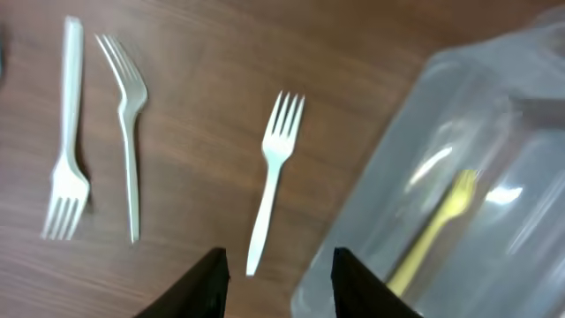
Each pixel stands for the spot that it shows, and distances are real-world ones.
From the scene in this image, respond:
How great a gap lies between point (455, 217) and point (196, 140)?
26.8 cm

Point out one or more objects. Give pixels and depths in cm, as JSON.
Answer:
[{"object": "yellow fork", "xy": [432, 231], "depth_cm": 29.6}, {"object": "container", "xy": [459, 177], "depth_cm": 28.1}, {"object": "forks", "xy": [67, 172], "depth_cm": 23.1}]

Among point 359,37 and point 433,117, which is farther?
point 433,117

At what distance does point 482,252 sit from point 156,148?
0.353m

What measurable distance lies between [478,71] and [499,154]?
87 mm

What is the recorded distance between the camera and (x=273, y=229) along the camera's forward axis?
0.272m

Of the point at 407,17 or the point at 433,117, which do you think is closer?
the point at 407,17

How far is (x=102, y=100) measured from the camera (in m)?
0.221

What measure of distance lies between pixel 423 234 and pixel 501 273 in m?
0.124

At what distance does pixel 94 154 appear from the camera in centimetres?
23.1

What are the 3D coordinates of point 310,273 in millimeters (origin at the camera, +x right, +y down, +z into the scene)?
(27, 116, 292)

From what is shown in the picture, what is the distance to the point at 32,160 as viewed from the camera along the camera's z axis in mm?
226

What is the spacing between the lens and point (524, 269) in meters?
0.331

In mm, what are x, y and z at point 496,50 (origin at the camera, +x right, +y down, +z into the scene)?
(189, -97, 251)

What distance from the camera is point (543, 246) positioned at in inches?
12.78

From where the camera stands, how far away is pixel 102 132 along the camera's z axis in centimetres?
22.8

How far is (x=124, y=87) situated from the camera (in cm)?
22.0
